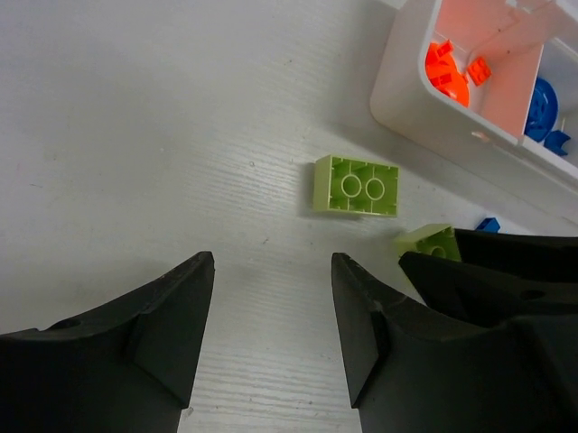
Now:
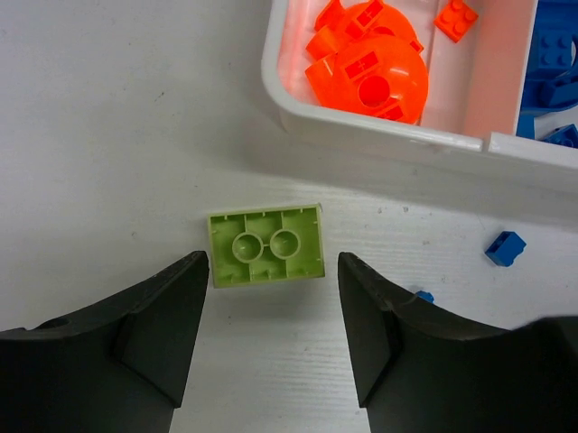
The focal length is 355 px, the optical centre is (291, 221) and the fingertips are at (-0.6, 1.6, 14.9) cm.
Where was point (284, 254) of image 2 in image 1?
[373, 196]
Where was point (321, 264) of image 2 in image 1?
[396, 209]
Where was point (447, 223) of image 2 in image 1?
[457, 204]
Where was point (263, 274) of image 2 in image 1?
[356, 207]
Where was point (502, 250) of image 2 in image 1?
[488, 228]
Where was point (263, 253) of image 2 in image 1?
[360, 192]
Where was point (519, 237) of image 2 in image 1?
[497, 222]
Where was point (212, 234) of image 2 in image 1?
[331, 170]
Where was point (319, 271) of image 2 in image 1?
[393, 213]
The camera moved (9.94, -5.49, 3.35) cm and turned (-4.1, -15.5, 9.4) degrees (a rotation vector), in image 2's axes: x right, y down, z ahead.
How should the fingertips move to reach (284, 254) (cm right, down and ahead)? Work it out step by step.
Same point in image 1: (373, 196)
Lens distortion: small
Without the rotation = (373, 196) rotated by (4.1, 15.5, -9.4) degrees = (476, 143)
Parallax in x = 476 - 284 = 192 px
Pixels from centre = 476 - 291 = 185 px
Depth = (focal length · move right - pixels from centre · move ahead) / parallax = (355 · 9.94 - 185 · 3.35) / 192 = (3528.7 - 619.75) / 192 = 2908.95 / 192 = 15.2 cm
Right of the camera = (x - centre x) · depth / focal length = (284 - 291) · 15.2 / 355 = -0.3 cm
Down from the camera = (y - centre y) · depth / focal length = (254 - 221) · 15.2 / 355 = 1.4 cm
From the fingertips = (right, down, depth) - fingertips = (-0.3, 1.4, 15.2) - (-0.6, 1.6, 14.9) = (0.3, -0.2, 0.3) cm
Between the fingers? yes
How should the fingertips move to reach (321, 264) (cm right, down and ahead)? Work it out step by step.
Same point in image 1: (396, 209)
Lens distortion: small
Without the rotation = (396, 209) rotated by (4.1, 15.5, -9.4) degrees = (507, 152)
Parallax in x = 507 - 321 = 186 px
Pixels from centre = 507 - 291 = 216 px
Depth = (focal length · move right - pixels from centre · move ahead) / parallax = (355 · 9.94 - 216 · 3.35) / 186 = (3528.7 - 723.6) / 186 = 2805.1 / 186 = 15.1 cm
Right of the camera = (x - centre x) · depth / focal length = (321 - 291) · 15.1 / 355 = 1.3 cm
Down from the camera = (y - centre y) · depth / focal length = (264 - 221) · 15.1 / 355 = 1.8 cm
From the fingertips = (right, down, depth) - fingertips = (1.3, 1.8, 15.1) - (-0.6, 1.6, 14.9) = (1.9, 0.2, 0.2) cm
Between the fingers? yes
